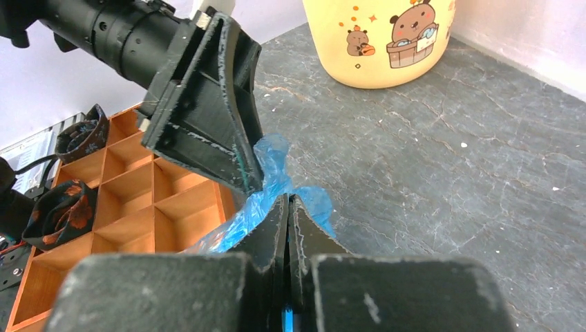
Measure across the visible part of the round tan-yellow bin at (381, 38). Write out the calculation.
Real size ≈ 19.0 cm
Opposite edges: (315, 44), (446, 44)
Size in the image = 446 - 315 = 131 px
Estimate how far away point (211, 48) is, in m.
0.183
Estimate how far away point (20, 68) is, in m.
0.587
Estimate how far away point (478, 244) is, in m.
0.291
